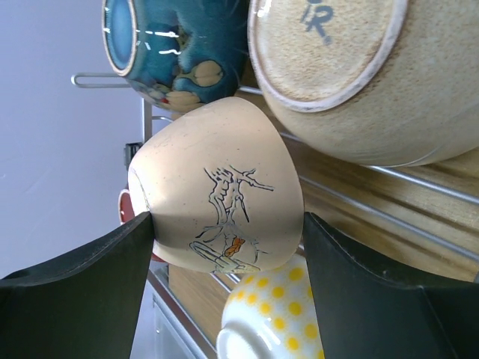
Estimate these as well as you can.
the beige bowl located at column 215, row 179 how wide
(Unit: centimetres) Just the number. 7.0
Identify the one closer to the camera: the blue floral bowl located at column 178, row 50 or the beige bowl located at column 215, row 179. beige bowl
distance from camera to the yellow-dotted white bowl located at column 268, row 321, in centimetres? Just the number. 17.3
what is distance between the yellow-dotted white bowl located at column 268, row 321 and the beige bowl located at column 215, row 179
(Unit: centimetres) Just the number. 9.8
